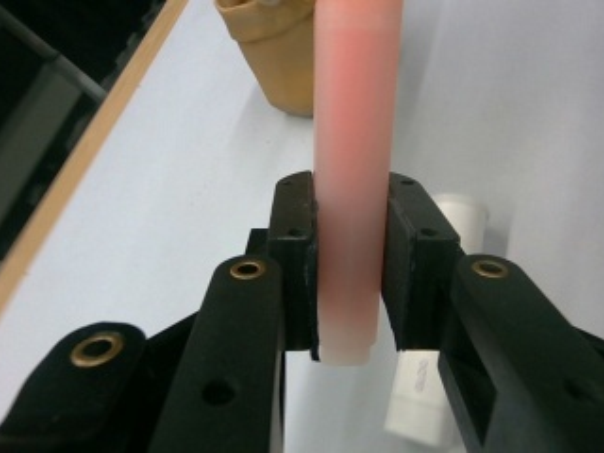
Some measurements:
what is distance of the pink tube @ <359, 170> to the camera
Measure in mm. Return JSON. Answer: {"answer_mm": 90}
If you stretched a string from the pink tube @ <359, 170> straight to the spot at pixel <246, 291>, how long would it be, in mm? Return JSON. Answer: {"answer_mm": 37}
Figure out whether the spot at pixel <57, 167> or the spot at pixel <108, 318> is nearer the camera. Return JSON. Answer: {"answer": "spot at pixel <108, 318>"}
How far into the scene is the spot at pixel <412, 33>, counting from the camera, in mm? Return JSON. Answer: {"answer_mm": 248}
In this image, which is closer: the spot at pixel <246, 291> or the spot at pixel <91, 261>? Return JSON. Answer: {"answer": "spot at pixel <246, 291>"}
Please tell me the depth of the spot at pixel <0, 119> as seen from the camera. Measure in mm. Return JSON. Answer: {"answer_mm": 1721}
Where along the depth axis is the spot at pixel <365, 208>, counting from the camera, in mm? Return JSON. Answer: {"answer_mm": 92}
